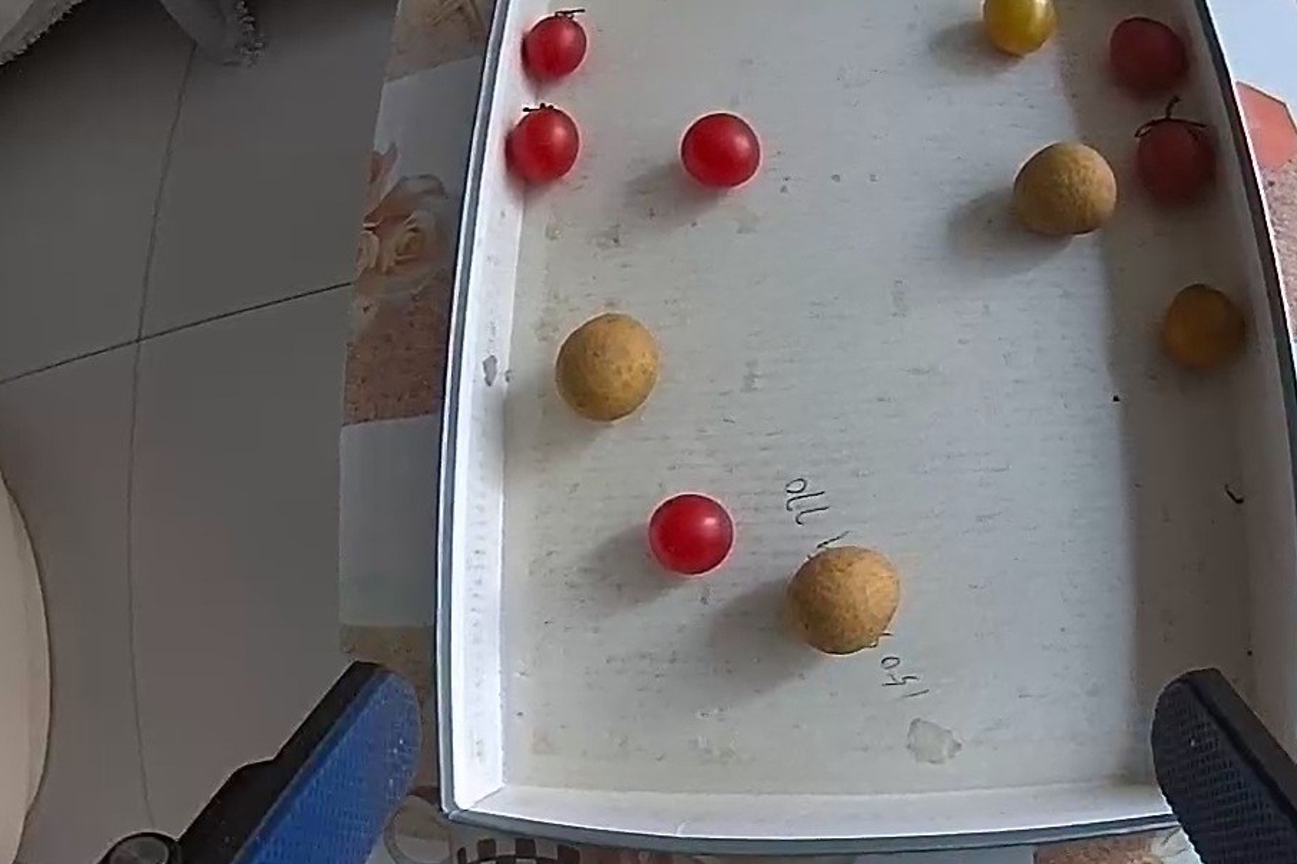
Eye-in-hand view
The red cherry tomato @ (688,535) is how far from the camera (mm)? 213 mm
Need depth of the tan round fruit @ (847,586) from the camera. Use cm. 20.1 cm
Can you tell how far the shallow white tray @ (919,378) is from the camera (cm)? 23.2 cm
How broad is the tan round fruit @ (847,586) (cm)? 2.7 cm
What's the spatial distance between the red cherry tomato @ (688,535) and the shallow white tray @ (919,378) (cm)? 7.3 cm
